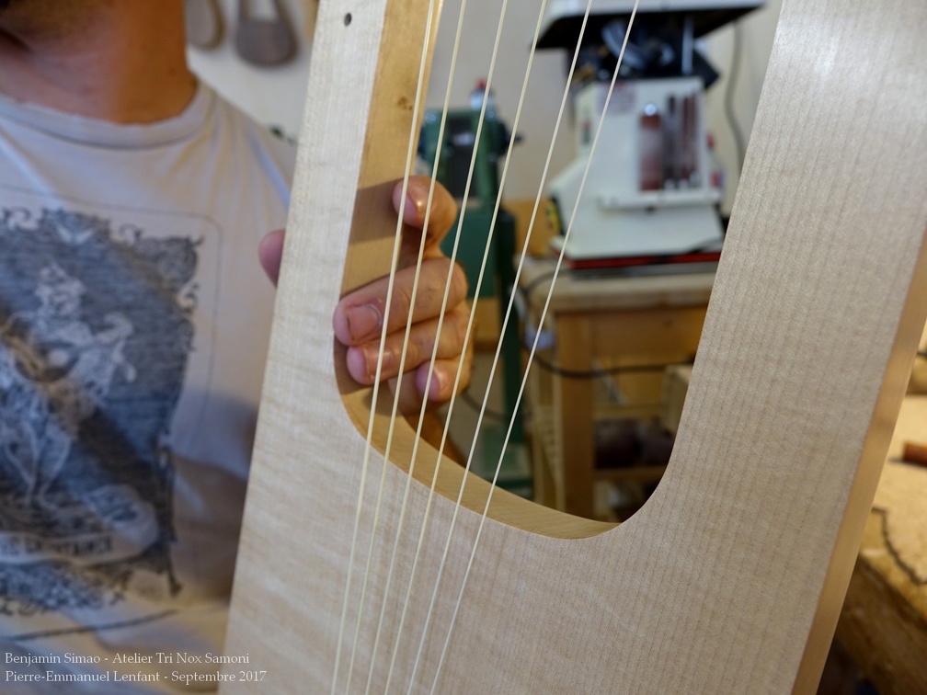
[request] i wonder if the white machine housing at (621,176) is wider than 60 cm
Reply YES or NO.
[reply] NO
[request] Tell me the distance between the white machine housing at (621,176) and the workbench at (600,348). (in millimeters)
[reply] 375 mm
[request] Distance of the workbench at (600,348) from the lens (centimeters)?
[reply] 186.4 cm
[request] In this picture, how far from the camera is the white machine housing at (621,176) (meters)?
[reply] 2.031 m
